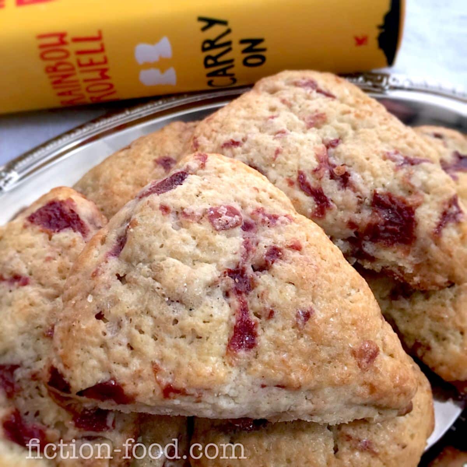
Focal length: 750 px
Are the camera and the triangular scone @ (224, 310) separated by more than 320 millimeters? (yes/no)
=> no
Are the camera and the surface at (73, 306) separated by more than 300 millimeters? (yes/no)
=> no
Are the camera and the dried cherry chunk @ (58, 217) separated by more than 100 millimeters? (yes/no)
=> yes
Are the camera and the surface at (322, 107) separated by more than 340 millimeters? (yes/no)
=> no
Are the camera and the surface at (223, 268) separated by more than 300 millimeters? (yes/no)
=> no
Are the camera and the surface at (286, 162) separated by more than 300 millimeters? (yes/no)
=> no
What is the distance between the triangular scone @ (224, 310) and the dried cherry chunk @ (58, 217), measured point to point?
=> The estimated distance from the dried cherry chunk @ (58, 217) to the triangular scone @ (224, 310) is 67 millimeters.
I want to know how far the surface at (322, 107) is from the surface at (286, 162).
=> Measured point to point, the surface at (322, 107) and the surface at (286, 162) are 26 millimeters apart.
